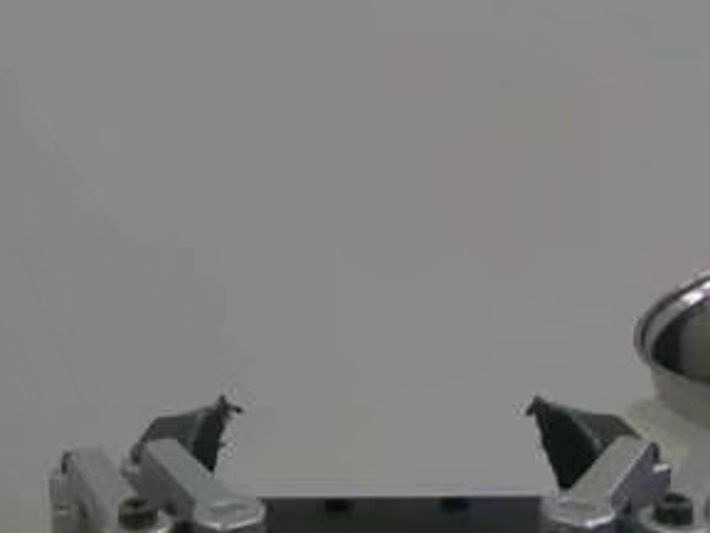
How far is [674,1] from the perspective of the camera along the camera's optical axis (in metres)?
0.62

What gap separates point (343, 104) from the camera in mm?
623

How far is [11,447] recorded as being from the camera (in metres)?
0.66

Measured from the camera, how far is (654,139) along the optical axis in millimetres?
638

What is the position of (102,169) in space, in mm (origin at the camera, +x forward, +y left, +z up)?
(623, 197, 76)

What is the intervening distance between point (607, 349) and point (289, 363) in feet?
0.85

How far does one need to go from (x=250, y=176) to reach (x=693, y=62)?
35.8 centimetres

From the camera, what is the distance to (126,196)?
0.63m

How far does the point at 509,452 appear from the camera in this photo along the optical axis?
0.68 metres

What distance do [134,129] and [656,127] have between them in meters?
0.41

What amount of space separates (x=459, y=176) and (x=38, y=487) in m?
0.43

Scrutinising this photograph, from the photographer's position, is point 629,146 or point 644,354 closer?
point 644,354

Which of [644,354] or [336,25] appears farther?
[336,25]

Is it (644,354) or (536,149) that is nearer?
(644,354)

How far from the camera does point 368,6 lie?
2.009ft

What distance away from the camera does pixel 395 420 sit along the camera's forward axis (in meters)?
0.67

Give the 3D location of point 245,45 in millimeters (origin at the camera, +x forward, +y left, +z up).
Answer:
(613, 84, 169)

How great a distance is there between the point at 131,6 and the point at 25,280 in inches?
9.01

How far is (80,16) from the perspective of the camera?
0.60m

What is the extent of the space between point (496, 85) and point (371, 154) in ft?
0.36

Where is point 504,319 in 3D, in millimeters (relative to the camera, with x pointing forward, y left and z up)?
(657, -119, -42)
